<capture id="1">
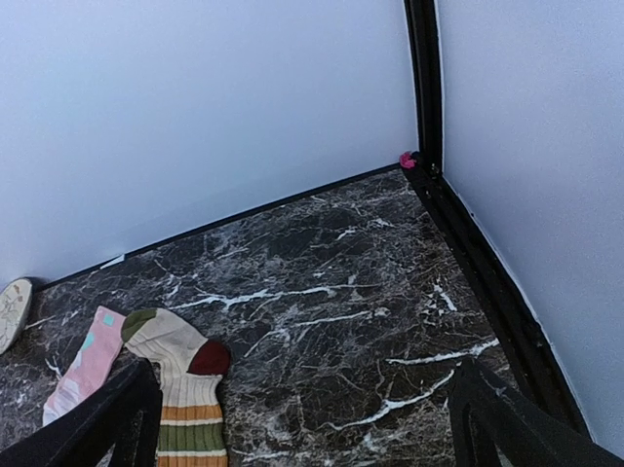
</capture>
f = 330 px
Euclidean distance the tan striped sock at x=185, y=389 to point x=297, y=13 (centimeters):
45.8
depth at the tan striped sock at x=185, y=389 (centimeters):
33.7
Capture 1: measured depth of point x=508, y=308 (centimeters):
32.4
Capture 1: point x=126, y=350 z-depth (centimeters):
39.8
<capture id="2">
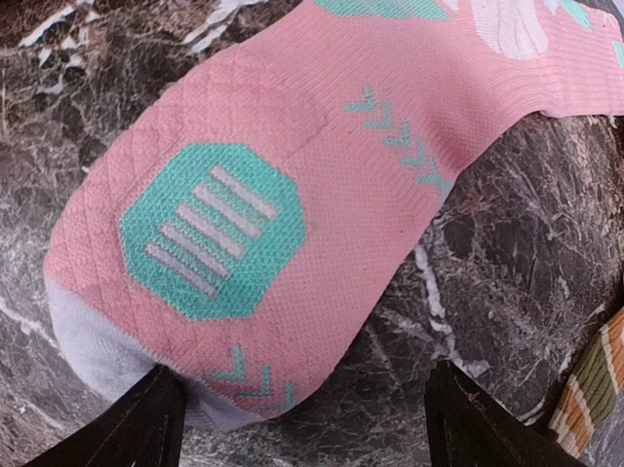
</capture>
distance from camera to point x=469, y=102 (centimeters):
10.8
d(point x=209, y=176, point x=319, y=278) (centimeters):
4.1
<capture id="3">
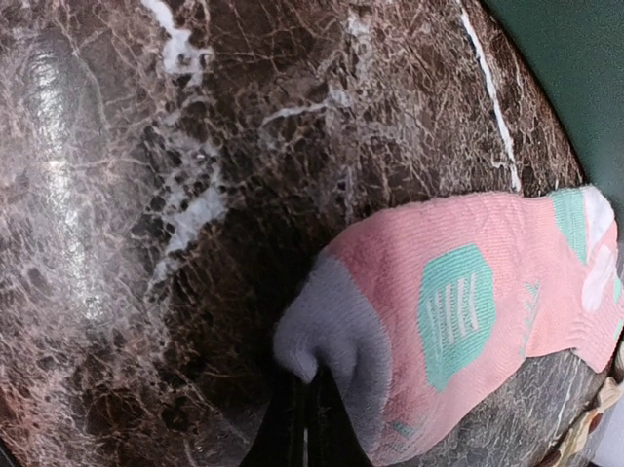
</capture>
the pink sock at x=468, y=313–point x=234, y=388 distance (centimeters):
7.8
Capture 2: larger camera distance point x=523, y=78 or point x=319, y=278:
point x=523, y=78
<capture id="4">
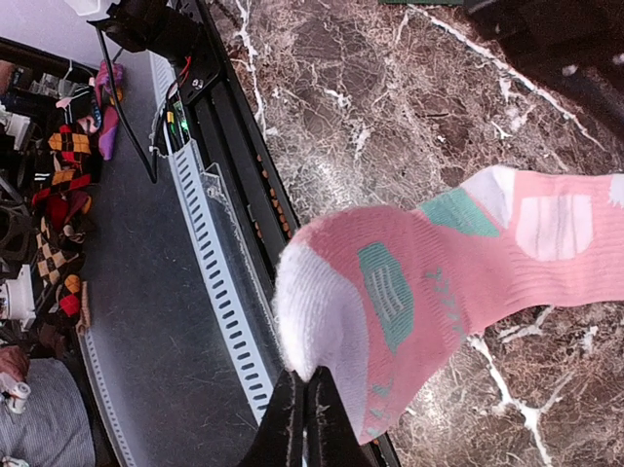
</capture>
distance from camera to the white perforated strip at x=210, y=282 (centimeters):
33.3
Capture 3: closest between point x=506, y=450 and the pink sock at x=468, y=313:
pink sock at x=468, y=313
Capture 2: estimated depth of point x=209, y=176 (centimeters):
8.4
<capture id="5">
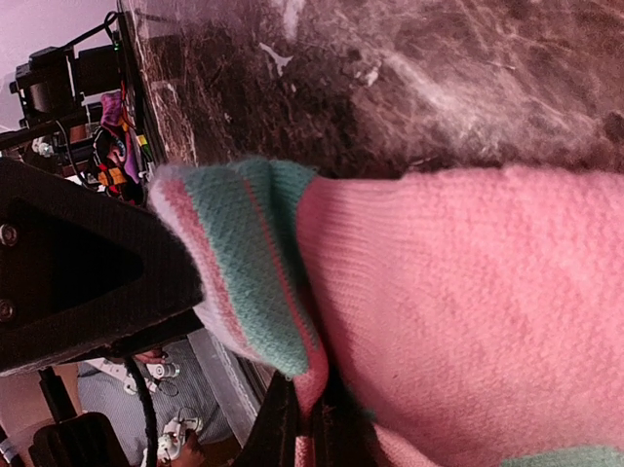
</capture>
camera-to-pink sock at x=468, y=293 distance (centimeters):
4.9
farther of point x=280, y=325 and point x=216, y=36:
point x=216, y=36
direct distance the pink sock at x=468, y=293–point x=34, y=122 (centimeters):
44.1
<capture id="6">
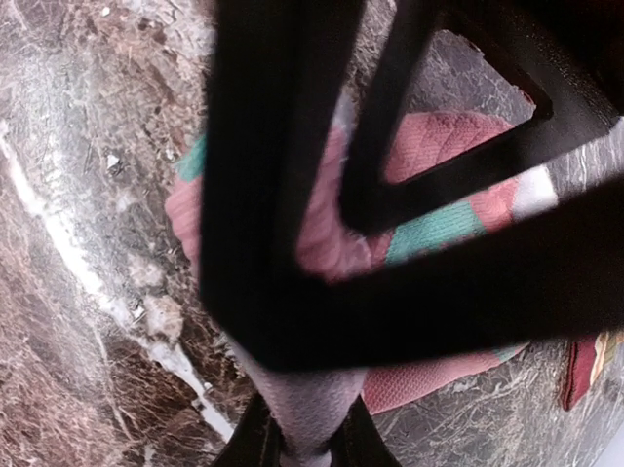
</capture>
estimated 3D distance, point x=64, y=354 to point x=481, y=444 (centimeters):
20.2
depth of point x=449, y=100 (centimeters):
11.5
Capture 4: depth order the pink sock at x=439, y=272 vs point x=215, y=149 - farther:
point x=215, y=149
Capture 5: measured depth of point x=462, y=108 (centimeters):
4.4
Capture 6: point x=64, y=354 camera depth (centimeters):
7.6
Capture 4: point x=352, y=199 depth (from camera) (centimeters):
26.2
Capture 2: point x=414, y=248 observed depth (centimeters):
11.6
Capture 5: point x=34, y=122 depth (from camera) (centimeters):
28.9
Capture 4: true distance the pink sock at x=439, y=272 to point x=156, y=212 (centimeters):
33.7
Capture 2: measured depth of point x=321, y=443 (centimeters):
10.9
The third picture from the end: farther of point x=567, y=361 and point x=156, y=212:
point x=156, y=212
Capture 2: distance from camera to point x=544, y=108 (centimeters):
12.5
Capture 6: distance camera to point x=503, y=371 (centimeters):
14.2
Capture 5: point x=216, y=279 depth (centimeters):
7.0
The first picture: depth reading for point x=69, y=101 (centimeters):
34.8
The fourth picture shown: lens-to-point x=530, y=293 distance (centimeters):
17.8
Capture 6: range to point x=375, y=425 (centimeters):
6.8
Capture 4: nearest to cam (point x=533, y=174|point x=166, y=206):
point x=533, y=174
